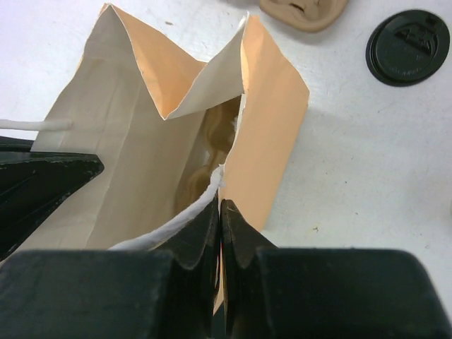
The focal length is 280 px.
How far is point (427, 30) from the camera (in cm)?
32.4
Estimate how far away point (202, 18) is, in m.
0.398
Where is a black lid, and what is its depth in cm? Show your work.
Position in the image: (408, 46)
Opposite edges: (388, 18), (427, 77)
Apparent span = √((427 − 388)² + (77 − 18)²) = 71 px
Real span ≈ 8.6 cm
Distance = focal length × real span / apparent span = 280 × 8.6 / 71 = 33.9 cm
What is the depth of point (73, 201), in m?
0.182
